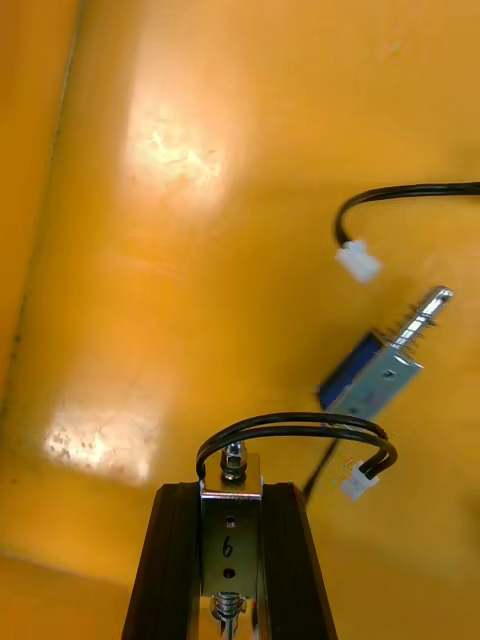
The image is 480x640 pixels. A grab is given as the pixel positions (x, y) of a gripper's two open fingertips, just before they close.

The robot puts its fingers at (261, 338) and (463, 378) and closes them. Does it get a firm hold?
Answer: Yes

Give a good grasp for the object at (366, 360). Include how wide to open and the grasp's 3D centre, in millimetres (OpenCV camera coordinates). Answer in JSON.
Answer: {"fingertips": [[281, 377], [427, 371]], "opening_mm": 48, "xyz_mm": [41, 21, 129]}

